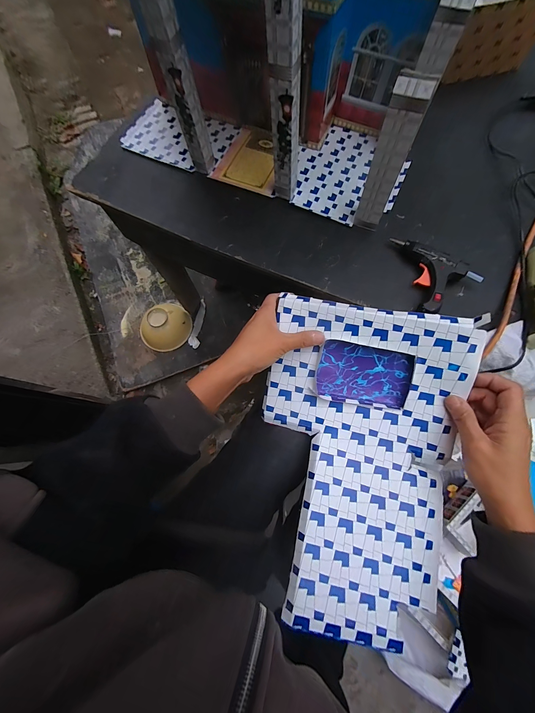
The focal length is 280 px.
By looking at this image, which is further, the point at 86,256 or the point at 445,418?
the point at 86,256

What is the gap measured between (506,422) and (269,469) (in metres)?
0.28

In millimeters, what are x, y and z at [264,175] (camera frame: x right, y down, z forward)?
(-6, -334, 517)

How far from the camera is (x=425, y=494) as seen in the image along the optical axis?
0.34 metres

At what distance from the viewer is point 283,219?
1.616 feet

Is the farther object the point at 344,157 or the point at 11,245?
the point at 11,245

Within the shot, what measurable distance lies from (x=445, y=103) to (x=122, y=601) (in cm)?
90.6

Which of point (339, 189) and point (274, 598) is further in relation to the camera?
point (339, 189)

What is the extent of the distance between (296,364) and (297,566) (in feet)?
0.78

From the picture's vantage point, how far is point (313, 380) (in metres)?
0.38

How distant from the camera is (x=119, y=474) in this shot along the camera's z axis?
0.26 m

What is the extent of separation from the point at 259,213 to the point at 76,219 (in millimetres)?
1025

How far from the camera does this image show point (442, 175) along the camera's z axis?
1.618 feet

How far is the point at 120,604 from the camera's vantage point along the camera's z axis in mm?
191

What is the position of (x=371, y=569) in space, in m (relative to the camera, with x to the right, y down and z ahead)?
(0.120, 0.246, 0.323)

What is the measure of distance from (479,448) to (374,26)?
23.93 inches

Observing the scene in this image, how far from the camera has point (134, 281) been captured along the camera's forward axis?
1045mm

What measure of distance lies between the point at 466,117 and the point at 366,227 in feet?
1.13

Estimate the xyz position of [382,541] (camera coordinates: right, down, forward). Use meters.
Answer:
(0.136, 0.219, 0.330)

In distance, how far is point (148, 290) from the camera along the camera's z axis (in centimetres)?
104.0

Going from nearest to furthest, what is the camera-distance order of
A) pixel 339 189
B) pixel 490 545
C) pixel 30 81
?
pixel 490 545 < pixel 339 189 < pixel 30 81

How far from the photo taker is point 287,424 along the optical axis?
0.38 meters

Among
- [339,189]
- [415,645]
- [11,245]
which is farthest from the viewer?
[11,245]
